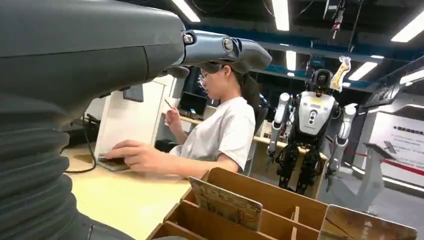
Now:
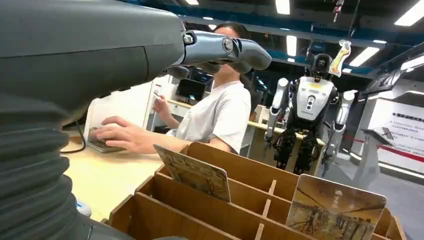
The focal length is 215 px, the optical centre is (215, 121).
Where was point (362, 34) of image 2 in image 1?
[360, 50]
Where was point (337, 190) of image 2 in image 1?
[367, 221]
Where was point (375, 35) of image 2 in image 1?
[373, 51]
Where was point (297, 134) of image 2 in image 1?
[299, 148]
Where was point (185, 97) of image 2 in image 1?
[187, 111]
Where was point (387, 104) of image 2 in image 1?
[387, 118]
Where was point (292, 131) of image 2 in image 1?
[294, 145]
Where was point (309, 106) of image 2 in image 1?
[311, 120]
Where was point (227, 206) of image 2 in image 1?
[255, 235]
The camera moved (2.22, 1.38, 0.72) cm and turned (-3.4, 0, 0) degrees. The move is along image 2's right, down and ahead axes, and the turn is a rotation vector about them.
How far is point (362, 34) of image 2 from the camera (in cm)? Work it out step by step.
Same point in image 1: (360, 50)
Lens distortion: small
Corrected for the turn = (360, 50) rotated by (3.4, 0, 0) degrees = (363, 36)
Disparity in y = 36 - 34 = 2 px, too small to triangulate
Depth by eye ≈ 299.1 cm
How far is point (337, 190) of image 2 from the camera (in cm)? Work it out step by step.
Same point in image 1: (367, 221)
Lens distortion: small
Corrected for the turn = (367, 221) rotated by (3.4, 0, 0) degrees = (363, 206)
Disparity in x = 363 - 337 = 26 px
Pixels from centre = 363 - 215 = 148 px
Depth = (focal length × move right - pixels from centre × move ahead) / disparity = (215 × 2.22 - 148 × 0.72) / 26 = (477.3 - 106.56) / 26 = 370.74 / 26 = 14.3 cm
